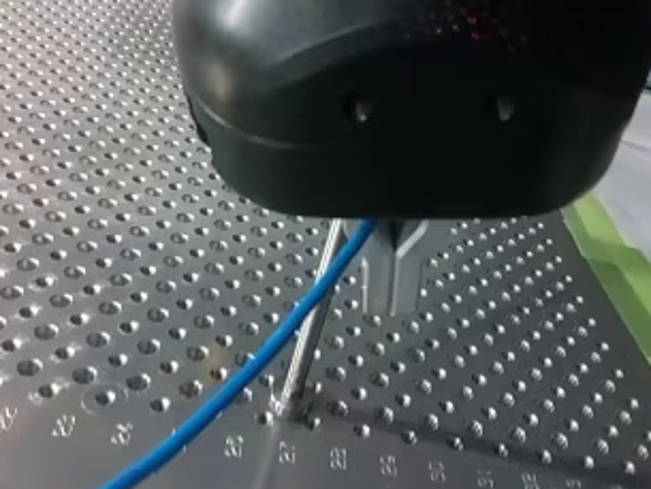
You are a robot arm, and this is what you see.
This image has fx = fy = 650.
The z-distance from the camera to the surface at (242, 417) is 25.1 cm.
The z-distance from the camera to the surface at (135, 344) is 27.0 cm.
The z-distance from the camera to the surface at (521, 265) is 39.5 cm.
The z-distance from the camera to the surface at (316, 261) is 34.8 cm.
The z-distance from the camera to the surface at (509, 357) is 32.3 cm.
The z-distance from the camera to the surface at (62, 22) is 53.8 cm.
